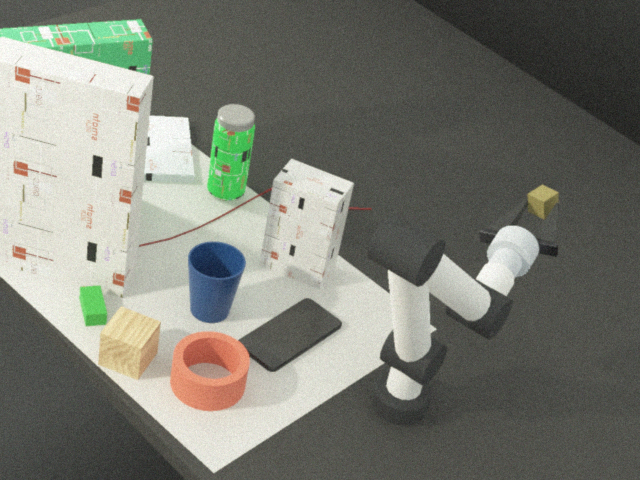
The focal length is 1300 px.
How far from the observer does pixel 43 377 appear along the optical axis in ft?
8.46

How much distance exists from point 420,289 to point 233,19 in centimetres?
111.5

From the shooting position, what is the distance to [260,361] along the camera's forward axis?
5.814 feet

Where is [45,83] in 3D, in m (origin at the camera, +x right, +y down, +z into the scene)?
(-0.347, -0.198, 1.640)

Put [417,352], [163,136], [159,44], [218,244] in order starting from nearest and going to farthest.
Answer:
[417,352]
[218,244]
[163,136]
[159,44]

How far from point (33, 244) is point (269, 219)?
0.34 metres

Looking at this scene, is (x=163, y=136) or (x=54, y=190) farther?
(x=163, y=136)

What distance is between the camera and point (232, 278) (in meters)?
1.77

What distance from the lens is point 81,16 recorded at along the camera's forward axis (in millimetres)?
2400

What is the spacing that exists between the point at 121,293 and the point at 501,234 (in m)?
0.54

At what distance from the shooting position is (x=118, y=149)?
66.05 inches

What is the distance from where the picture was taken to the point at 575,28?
2379mm

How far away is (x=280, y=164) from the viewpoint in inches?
84.37

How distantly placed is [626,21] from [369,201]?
23.36 inches

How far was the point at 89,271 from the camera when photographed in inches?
71.56

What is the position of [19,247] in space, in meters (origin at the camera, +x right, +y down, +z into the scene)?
(-0.421, 0.010, 1.819)

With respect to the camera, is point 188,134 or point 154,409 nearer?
point 154,409
